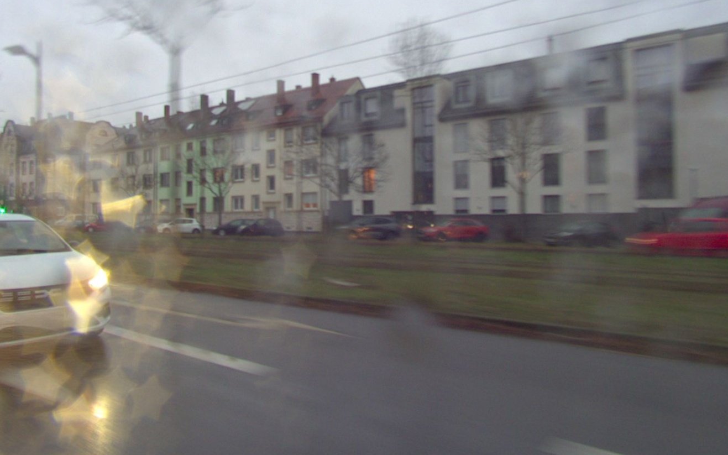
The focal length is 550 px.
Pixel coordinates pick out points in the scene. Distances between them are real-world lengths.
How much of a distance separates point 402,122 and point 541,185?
12.3 metres

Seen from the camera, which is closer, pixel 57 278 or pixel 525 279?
pixel 57 278

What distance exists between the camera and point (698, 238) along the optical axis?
20.8 m

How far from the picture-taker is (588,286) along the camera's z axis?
31.8ft

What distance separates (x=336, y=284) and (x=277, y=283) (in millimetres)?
1026

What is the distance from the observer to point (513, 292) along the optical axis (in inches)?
344

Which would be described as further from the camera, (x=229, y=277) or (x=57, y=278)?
(x=229, y=277)

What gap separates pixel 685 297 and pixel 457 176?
3571 cm

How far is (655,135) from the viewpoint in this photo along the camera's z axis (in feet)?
117

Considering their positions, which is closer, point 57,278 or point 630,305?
point 57,278

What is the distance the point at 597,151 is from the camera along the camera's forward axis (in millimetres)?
37746

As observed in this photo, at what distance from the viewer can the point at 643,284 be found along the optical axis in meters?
10.3

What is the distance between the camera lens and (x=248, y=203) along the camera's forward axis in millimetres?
56458

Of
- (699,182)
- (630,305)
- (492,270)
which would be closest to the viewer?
(630,305)

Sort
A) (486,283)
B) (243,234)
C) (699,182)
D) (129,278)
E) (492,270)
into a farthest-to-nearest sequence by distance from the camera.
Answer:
(243,234)
(699,182)
(492,270)
(129,278)
(486,283)

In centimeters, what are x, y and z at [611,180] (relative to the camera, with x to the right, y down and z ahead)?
(1597, -299, 3710)

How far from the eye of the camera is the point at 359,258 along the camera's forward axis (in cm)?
1700

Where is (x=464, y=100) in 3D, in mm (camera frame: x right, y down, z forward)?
(7750, -9674, 43527)

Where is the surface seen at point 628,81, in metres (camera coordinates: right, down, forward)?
(16.82, -9.13, 36.44)

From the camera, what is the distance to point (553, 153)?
39328 mm

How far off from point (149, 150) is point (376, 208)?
3451cm

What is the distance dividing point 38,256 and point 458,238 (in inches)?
1084

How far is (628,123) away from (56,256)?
1455 inches
